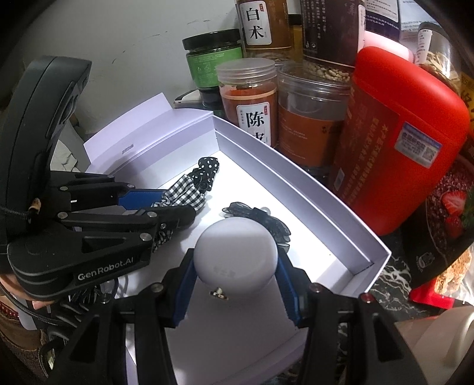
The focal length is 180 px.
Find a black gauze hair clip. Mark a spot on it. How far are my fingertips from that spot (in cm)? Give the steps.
Where the fingertips would meet: at (236, 255), depth ~ 12.9 cm
Black gauze hair clip: at (266, 221), depth ~ 14.1 cm
Ahead = object depth - fingertip depth = 14.1 - 12.9 = 1.2 cm
Right of the fingertips ~ 2.4 cm
Down from the fingertips ~ -2.4 cm
Distance = sqrt(ahead**2 + right**2 + down**2) = sqrt(1.2**2 + 2.4**2 + (-2.4)**2) = 3.6 cm
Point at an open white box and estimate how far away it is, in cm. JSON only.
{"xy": [296, 177], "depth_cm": 13.8}
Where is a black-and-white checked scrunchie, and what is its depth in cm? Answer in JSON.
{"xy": [184, 192], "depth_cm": 15.6}
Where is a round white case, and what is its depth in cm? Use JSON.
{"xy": [235, 254], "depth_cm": 9.4}
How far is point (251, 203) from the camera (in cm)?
18.3
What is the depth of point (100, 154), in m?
0.312
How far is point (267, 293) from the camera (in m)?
0.133
